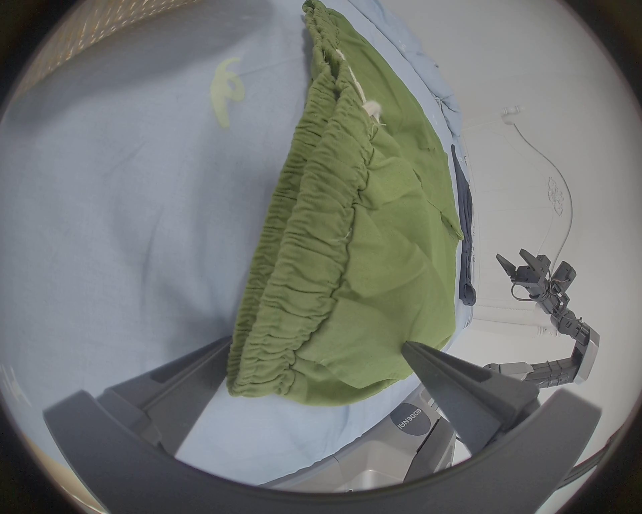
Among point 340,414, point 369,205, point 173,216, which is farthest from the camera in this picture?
point 340,414

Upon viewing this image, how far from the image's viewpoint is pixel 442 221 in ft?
0.86

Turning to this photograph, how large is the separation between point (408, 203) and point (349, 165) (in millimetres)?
50

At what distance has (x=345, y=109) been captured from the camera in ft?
0.24

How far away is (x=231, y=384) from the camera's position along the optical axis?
6.4 cm

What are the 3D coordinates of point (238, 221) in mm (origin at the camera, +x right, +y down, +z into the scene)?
(-40, -17, 78)

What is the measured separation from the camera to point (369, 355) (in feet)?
0.29

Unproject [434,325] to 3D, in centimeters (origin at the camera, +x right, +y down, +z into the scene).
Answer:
(8.8, 5.4, 11.5)

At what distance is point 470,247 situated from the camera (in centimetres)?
58.3

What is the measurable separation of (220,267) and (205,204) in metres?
0.03

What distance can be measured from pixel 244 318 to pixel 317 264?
4.1cm

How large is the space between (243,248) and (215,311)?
0.03 metres

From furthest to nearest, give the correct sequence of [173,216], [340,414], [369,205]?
1. [340,414]
2. [369,205]
3. [173,216]

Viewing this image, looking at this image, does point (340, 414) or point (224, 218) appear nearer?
point (224, 218)

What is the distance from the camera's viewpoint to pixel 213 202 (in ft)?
0.23

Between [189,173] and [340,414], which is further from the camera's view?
[340,414]

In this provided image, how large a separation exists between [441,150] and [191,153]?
0.52m

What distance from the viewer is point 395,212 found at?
0.319ft

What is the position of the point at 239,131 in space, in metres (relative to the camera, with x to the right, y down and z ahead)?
(-0.043, -0.066, 0.075)

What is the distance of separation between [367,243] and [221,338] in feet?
0.27

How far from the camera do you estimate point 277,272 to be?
67mm

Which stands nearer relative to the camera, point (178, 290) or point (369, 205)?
point (178, 290)

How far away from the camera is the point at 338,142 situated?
73mm
